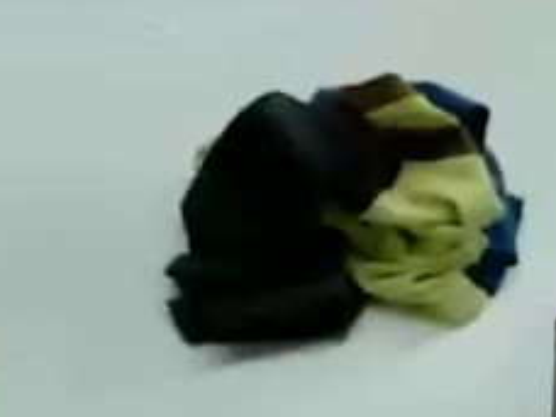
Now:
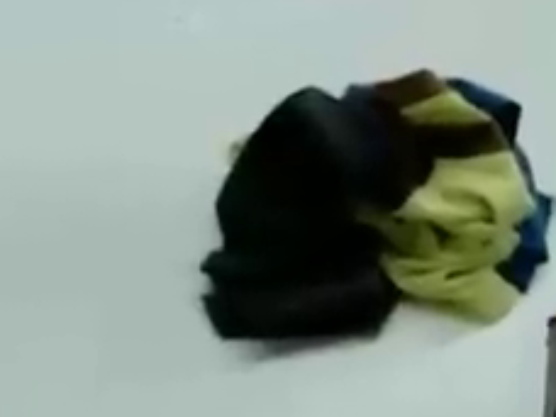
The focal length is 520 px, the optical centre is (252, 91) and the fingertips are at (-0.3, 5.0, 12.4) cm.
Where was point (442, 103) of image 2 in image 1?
[409, 107]
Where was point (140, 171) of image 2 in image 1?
[109, 176]
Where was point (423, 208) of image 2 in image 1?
[389, 211]
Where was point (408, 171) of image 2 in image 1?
[375, 175]
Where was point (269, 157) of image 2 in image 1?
[234, 160]
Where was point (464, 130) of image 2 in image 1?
[432, 133]
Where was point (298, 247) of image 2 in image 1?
[264, 251]
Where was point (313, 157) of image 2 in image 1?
[279, 161]
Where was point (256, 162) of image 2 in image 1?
[221, 166]
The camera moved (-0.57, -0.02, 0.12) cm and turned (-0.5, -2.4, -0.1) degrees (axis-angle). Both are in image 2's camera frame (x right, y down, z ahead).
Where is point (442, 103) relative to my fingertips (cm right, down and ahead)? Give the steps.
Match in image 1: (409, 107)
Lens distortion: small
Corrected for the turn = (409, 107) rotated by (0.5, 2.4, 0.1) degrees = (433, 103)
Disparity in x = 433 - 442 = -9 px, too small to triangulate
Estimated depth ≈ 25.0 cm
Right of the camera ≈ 9.6 cm
Down from the camera ≈ 0.6 cm
Offset = (right, down, depth) - fingertips = (9.6, 0.6, 25.0) - (-0.3, 5.0, 12.4) = (9.9, -4.4, 12.6) cm
Between the fingers? no
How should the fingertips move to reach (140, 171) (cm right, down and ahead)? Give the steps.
Match in image 1: (109, 176)
Lens distortion: small
Corrected for the turn = (109, 176) rotated by (0.5, 2.4, 0.1) degrees = (132, 170)
Disparity in x = 132 - 140 = -8 px, too small to triangulate
Estimated depth ≈ 32.3 cm
Right of the camera ≈ -7.2 cm
Down from the camera ≈ 5.1 cm
Offset = (right, down, depth) - fingertips = (-7.2, 5.1, 32.3) - (-0.3, 5.0, 12.4) = (-6.9, 0.1, 19.9) cm
Between the fingers? no
